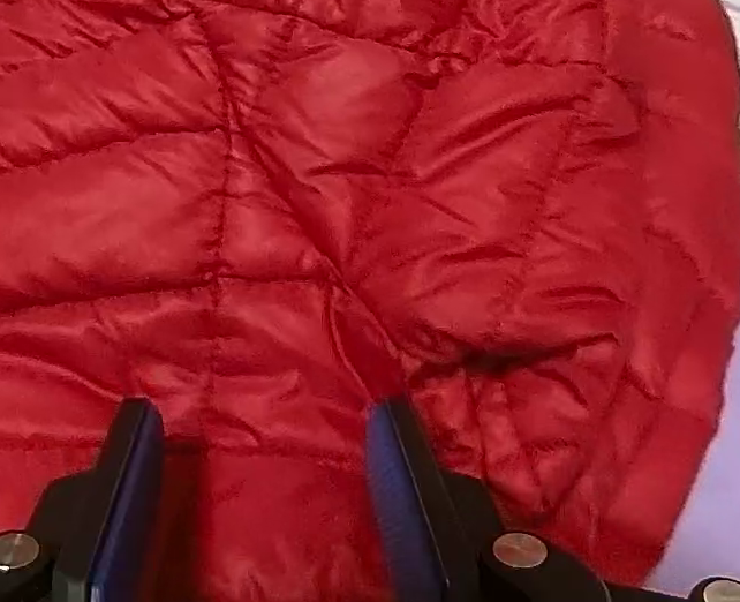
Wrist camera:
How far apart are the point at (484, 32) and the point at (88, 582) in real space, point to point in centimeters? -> 12.5 cm
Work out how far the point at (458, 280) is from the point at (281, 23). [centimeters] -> 6.5 cm
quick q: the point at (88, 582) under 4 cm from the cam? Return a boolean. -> false
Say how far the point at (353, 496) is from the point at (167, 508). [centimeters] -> 3.3 cm
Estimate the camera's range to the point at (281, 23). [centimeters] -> 14.0 cm
